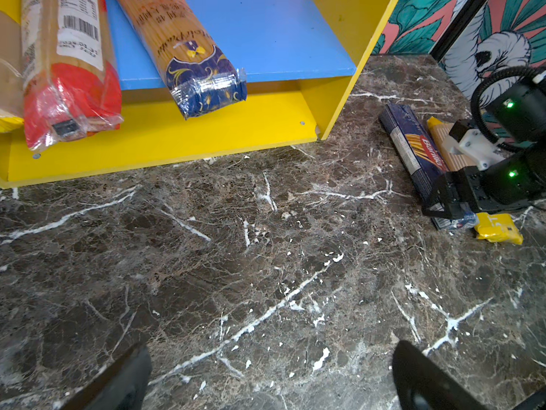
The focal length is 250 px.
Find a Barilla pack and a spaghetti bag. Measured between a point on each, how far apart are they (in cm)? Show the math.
Barilla pack: at (417, 150), depth ≈ 47.0 cm
Spaghetti bag: at (200, 75), depth ≈ 24.0 cm
Offset across the image ≈ 34.9 cm
Depth offset = 47.0 - 24.0 = 23.0 cm
Distance = √(offset across the image² + depth offset²) = √(34.9² + 23.0²) = 41.8 cm
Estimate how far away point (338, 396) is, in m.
0.30
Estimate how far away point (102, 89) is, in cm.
22.7
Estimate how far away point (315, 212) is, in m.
0.41
